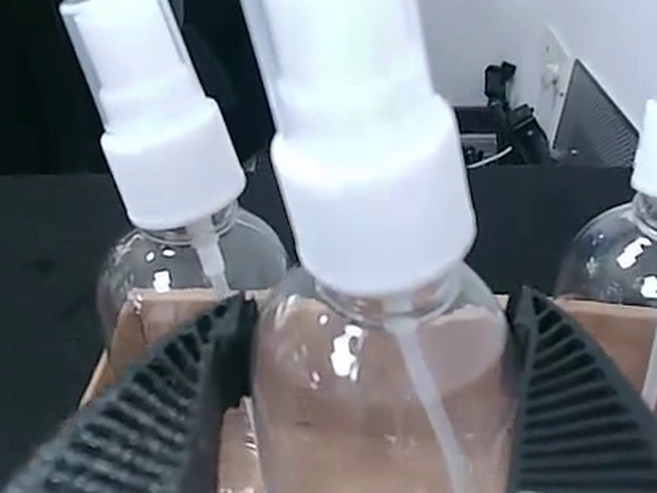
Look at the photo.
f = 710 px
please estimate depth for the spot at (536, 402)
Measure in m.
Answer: 0.100 m
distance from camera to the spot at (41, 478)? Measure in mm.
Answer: 88 mm
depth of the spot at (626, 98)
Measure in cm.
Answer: 97.9 cm
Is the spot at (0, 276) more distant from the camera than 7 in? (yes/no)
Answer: yes
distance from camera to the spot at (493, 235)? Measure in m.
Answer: 0.294 m
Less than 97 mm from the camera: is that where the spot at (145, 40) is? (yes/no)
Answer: no
